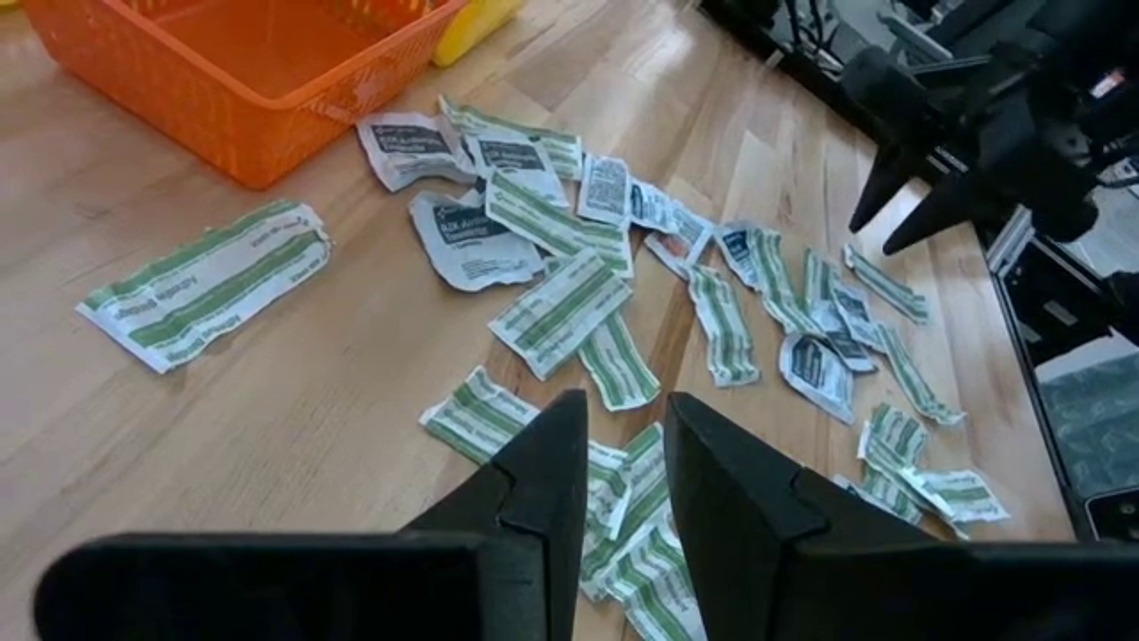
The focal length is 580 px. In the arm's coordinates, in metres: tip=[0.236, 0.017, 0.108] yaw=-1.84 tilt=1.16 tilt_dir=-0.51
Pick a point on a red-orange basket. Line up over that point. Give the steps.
Red-orange basket: at (226, 45)
Where the gripper would land: (439, 592)
Error right in the picture ≈ -0.143 m
Error up in the picture ≈ 0.209 m
Picture right, in the arm's axes = (cos(yaw), sin(yaw)) = (cos(-1.84), sin(-1.84)) = (-0.266, -0.964)
Picture up, in the arm's axes = (-sin(yaw), cos(yaw)) = (0.964, -0.266)
Move = error right × picture right + error up × picture up = -0.143 × (-0.266, -0.964) + 0.209 × (0.964, -0.266) = (0.240, 0.082) m
New position = tip + move = (0.236, 0.017) + (0.240, 0.082) = (0.476, 0.099) m
Length of the move = √(0.240² + 0.082²) = 0.254 m
Already lined up (within 0.02 m)? 0.254 ≥ 0.02, so no
